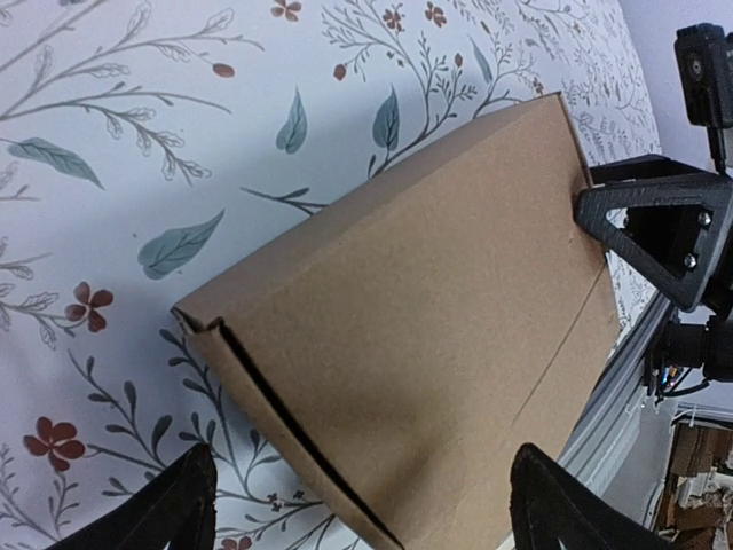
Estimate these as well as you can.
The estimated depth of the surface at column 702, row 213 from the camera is 13.4 centimeters.
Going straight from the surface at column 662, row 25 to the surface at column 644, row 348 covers 55.1 centimeters.
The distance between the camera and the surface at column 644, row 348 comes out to 38.7 centimeters.
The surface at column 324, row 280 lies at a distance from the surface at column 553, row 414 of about 12.0 centimeters.
